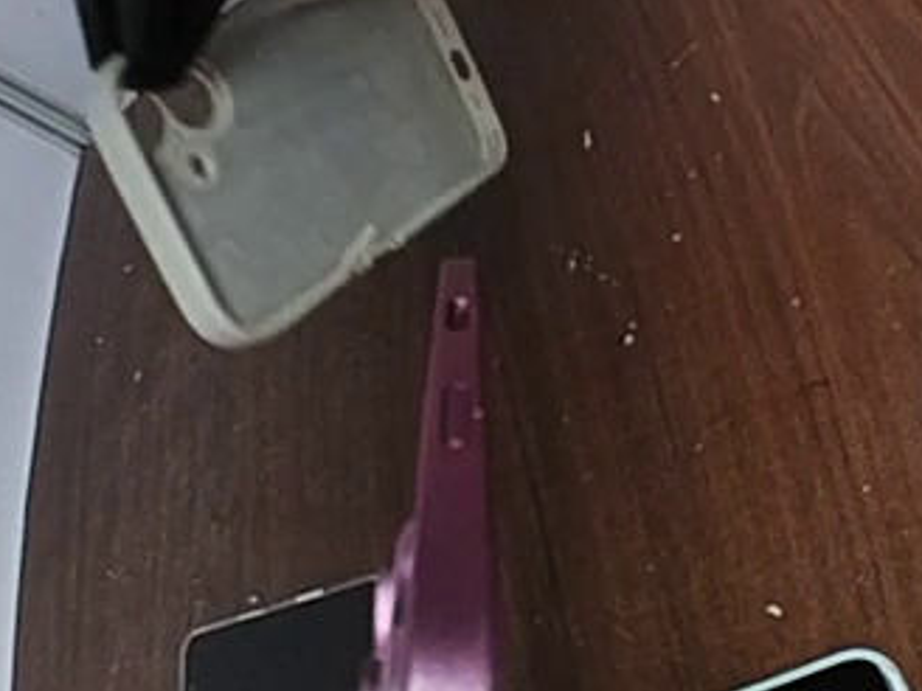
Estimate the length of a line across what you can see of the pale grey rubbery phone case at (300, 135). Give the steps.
True size ≈ 7.2 cm
Endpoints: (240, 15), (367, 269)
Apparent size = √((367 - 240)² + (269 - 15)²) = 284 px
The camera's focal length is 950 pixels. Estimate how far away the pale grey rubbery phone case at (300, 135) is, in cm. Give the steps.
Distance from the camera = focal length × true size / apparent size = 950 × 7.2 / 284 = 24.1 cm
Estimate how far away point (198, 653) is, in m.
0.446
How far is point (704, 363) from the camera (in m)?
0.332
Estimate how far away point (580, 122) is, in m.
0.421
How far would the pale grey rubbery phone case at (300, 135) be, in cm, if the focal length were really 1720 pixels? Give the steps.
Distance from the camera = focal length × true size / apparent size = 1720 × 7.2 / 284 = 43.6 cm
